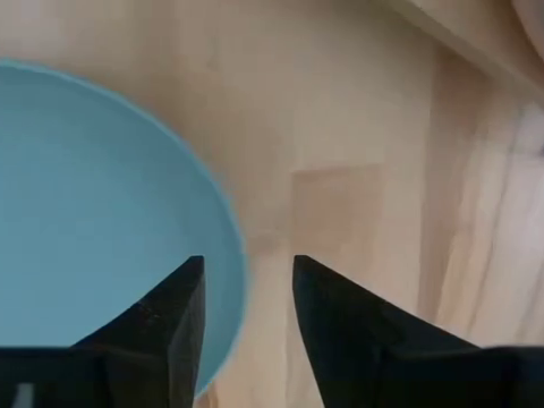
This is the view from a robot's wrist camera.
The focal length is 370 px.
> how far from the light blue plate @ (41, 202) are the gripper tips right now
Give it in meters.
0.096 m
